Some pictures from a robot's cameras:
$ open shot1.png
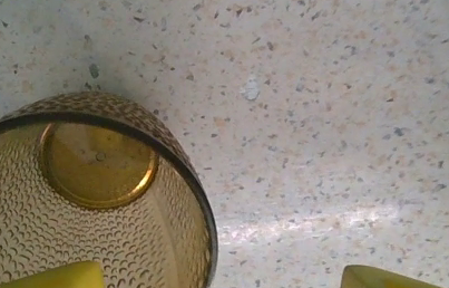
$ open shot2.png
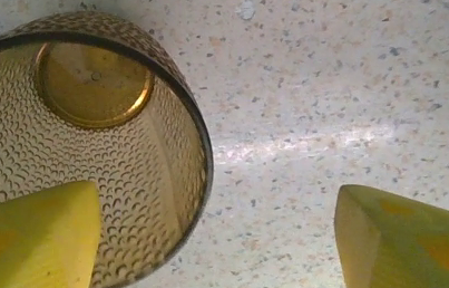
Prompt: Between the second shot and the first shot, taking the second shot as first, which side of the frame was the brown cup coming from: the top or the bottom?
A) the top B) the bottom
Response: A

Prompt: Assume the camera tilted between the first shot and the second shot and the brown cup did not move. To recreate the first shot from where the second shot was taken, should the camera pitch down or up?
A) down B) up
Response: B

